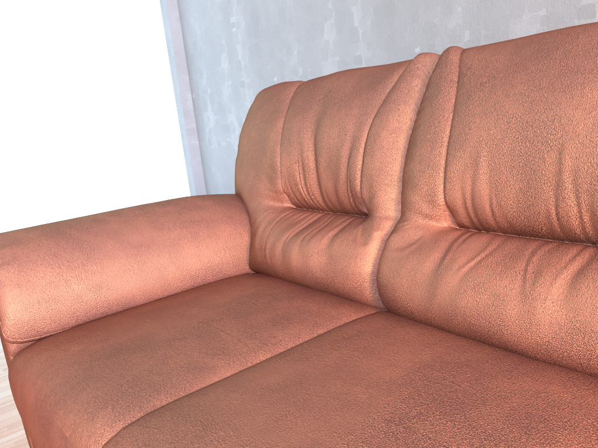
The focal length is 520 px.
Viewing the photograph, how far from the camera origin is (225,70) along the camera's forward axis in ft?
11.3

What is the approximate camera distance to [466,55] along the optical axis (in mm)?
1048

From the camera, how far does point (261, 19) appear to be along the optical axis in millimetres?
3021

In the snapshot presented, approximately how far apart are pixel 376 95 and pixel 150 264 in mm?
707

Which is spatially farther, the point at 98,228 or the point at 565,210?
the point at 98,228

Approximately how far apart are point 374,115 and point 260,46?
212 cm

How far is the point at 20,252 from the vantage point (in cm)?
121

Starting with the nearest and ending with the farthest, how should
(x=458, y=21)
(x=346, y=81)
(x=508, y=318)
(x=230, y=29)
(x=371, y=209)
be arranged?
(x=508, y=318), (x=371, y=209), (x=346, y=81), (x=458, y=21), (x=230, y=29)

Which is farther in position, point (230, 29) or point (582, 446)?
point (230, 29)

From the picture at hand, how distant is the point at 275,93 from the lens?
1.54 metres

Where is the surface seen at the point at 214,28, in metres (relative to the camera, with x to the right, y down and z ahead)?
(-0.56, -1.30, 3.44)

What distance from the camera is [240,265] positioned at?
1491 mm

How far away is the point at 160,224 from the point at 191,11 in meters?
2.68

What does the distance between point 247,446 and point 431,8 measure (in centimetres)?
197

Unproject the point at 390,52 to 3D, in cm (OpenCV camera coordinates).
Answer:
(41, -77, 234)

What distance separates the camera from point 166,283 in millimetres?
1356

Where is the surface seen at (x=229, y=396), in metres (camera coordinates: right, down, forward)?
(-0.11, 0.26, 0.79)

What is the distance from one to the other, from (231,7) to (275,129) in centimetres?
213

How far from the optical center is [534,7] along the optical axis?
1807 mm

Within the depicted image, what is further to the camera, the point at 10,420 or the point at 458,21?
the point at 458,21

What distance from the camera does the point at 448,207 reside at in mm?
1008

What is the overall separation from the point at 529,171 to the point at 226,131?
2.95m

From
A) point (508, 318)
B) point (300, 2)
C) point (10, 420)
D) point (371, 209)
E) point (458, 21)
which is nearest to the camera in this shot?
point (508, 318)
